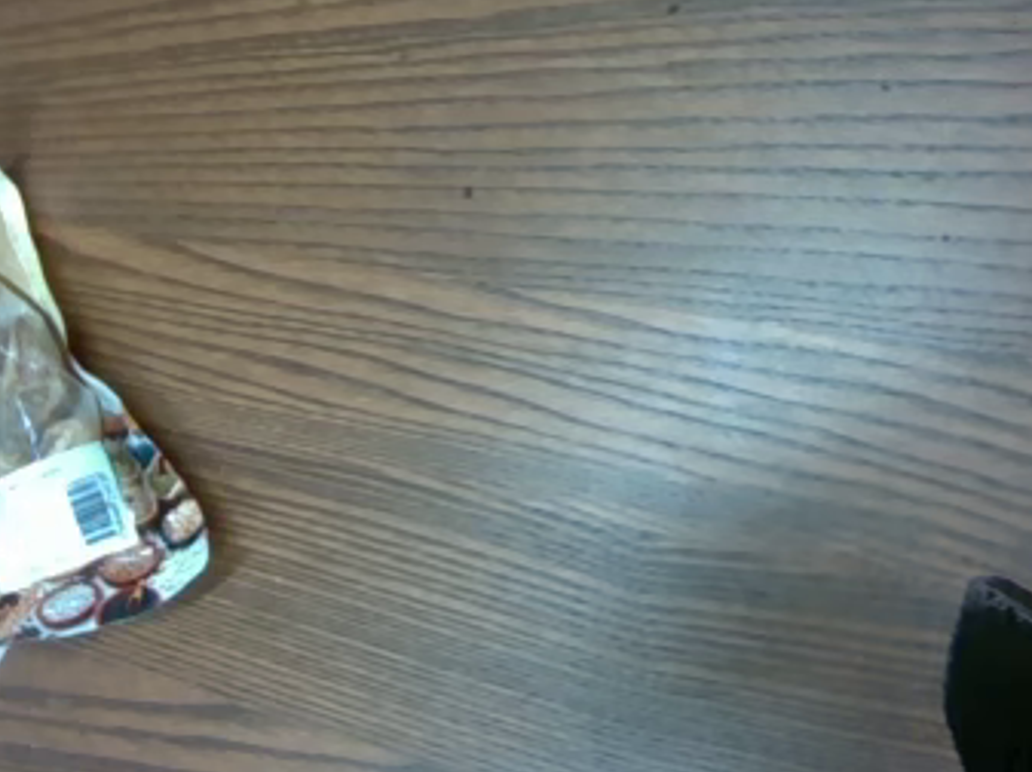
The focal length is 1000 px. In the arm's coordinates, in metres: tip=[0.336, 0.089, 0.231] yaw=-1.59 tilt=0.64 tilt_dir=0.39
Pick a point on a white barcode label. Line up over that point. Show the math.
White barcode label: at (59, 507)
Spot straight below the gripper: (675, 484)
Offset right in the image: about -0.211 m
Offset up in the image: about -0.012 m
Image right, in the arm's axes = (cos(yaw), sin(yaw)) = (cos(-1.59), sin(-1.59)) = (-0.019, -1.000)
Image up, in the arm's axes = (-sin(yaw), cos(yaw)) = (1.000, -0.019)
Move = offset right * image right + offset up * image up = -0.211 * (-0.019, -1.000) + (-0.012) * (1.000, -0.019) = (-0.008, 0.211) m
Goal = tip + move = (0.336, 0.089) + (-0.008, 0.211) = (0.328, 0.300) m
Distance to move = sqrt((-0.008)^2 + 0.211^2) = 0.211 m
Lined up before moving (within 0.02 m)? 0.211 >= 0.02, so no
